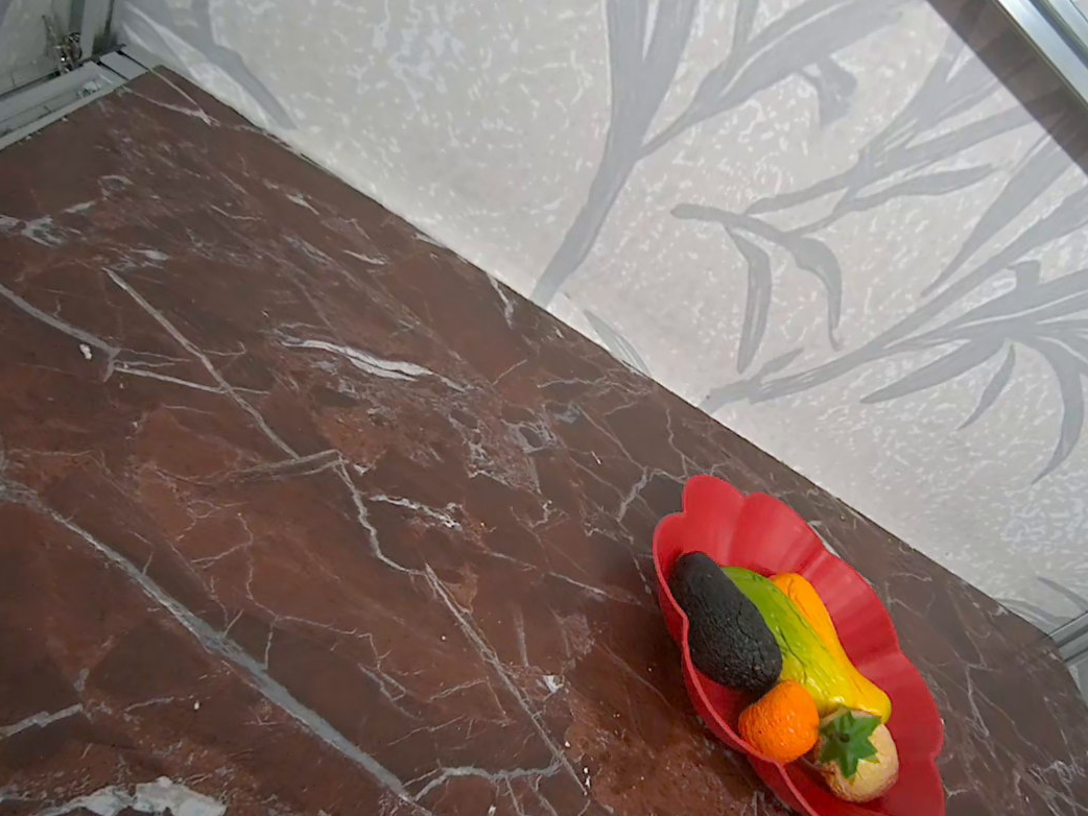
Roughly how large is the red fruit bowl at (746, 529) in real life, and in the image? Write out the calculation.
True size ≈ 24.5 cm
Edge pixels: (657, 527), (944, 808)
Size in the image = √((944 - 657)² + (808 - 527)²) = 402 px
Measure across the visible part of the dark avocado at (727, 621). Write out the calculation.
True size ≈ 4.8 cm
Edge pixels: (689, 643), (756, 606)
Size in the image = √((756 - 689)² + (643 - 606)²) = 77 px
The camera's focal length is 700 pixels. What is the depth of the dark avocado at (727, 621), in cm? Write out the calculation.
Depth = focal length · true size / size in the image = 700 · 4.8 / 77 = 43.6 cm
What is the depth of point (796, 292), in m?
0.666
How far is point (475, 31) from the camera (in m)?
0.542
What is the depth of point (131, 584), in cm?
29.0
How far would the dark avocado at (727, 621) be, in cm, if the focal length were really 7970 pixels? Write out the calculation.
Depth = focal length · true size / size in the image = 7970 · 4.8 / 77 = 496.8 cm
